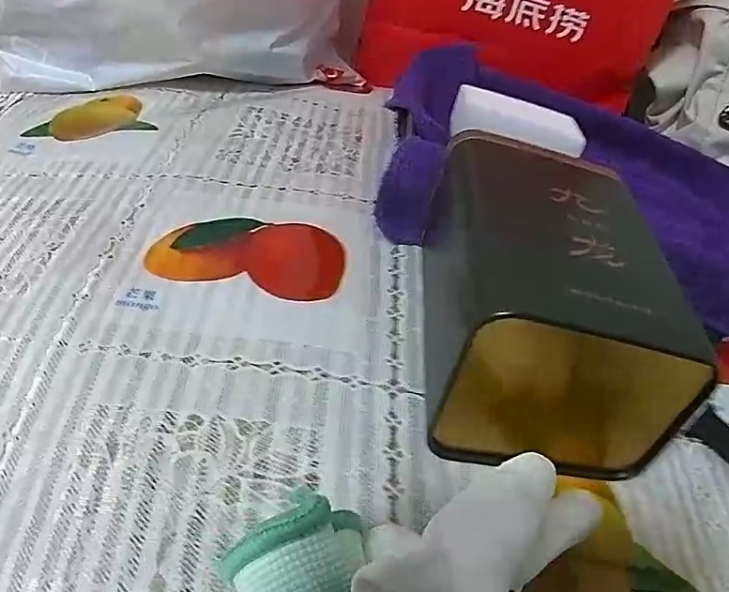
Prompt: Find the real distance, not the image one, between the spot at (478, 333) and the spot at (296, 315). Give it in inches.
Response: 3.5

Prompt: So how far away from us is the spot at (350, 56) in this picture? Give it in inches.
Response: 17.8

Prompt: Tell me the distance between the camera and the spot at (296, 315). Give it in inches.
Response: 8.5

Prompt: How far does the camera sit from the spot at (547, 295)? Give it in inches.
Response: 5.8

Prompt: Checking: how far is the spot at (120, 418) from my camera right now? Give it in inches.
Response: 6.6

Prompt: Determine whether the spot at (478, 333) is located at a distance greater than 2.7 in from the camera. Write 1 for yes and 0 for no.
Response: 1

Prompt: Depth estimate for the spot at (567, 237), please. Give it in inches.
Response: 6.8

